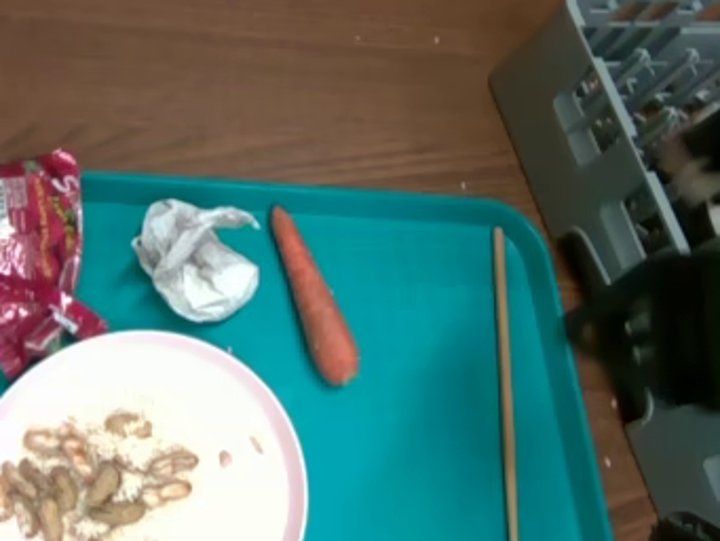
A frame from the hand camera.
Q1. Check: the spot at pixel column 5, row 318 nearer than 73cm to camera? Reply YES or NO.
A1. YES.

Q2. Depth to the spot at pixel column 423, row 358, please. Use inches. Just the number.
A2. 19.0

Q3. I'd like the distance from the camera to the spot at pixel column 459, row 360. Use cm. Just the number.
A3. 49.2

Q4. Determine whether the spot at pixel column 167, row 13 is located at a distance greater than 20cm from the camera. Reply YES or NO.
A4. YES.

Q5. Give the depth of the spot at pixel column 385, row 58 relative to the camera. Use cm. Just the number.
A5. 58.4

